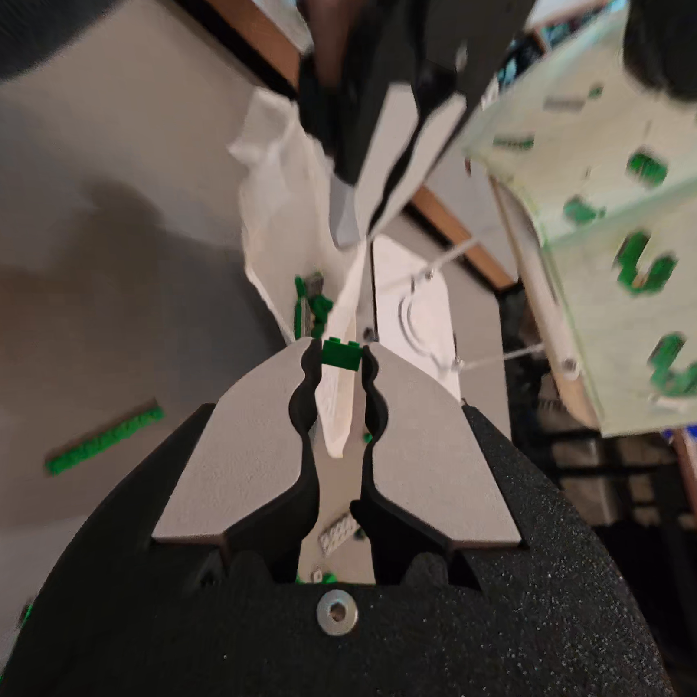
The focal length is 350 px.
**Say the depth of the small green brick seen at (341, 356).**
Roughly 139 millimetres.

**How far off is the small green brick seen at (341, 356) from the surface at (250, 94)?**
Roughly 384 millimetres.

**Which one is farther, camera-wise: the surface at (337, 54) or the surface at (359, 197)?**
The surface at (359, 197).

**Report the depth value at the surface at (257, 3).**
Roughly 359 millimetres.

